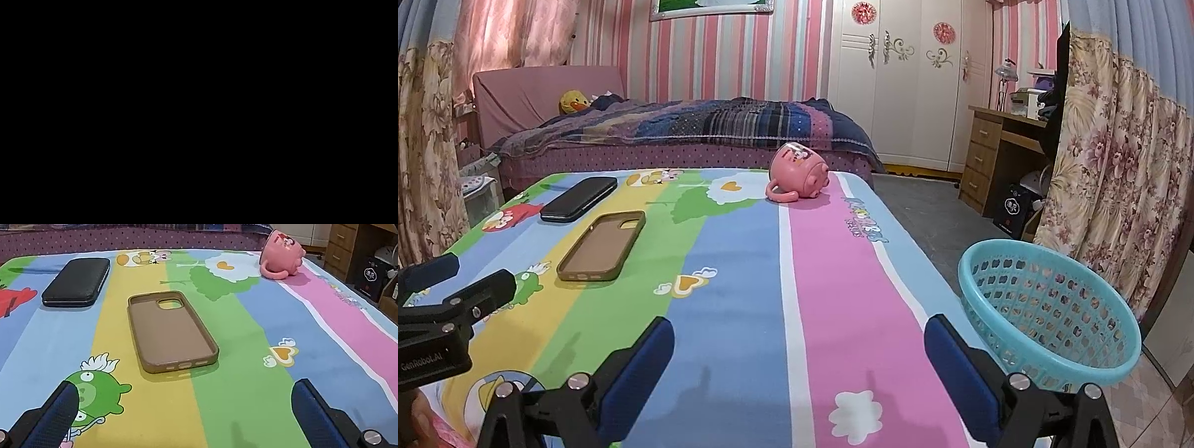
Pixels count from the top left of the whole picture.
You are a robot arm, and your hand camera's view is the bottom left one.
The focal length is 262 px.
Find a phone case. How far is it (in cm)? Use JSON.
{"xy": [171, 332], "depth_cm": 28.6}
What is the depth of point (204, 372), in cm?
23.7
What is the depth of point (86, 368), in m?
0.232
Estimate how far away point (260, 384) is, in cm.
22.4
